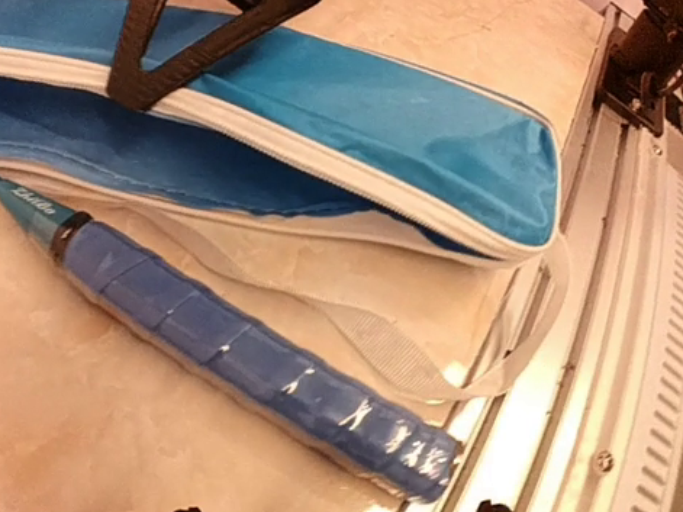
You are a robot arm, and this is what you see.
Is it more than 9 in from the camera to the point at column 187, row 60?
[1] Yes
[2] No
2

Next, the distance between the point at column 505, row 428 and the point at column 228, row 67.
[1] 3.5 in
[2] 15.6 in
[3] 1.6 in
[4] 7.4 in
4

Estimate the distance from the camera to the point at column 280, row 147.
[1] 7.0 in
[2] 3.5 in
1

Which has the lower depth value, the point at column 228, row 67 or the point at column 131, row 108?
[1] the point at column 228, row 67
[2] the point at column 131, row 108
2

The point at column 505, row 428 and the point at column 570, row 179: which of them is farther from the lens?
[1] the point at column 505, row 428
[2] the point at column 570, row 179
2

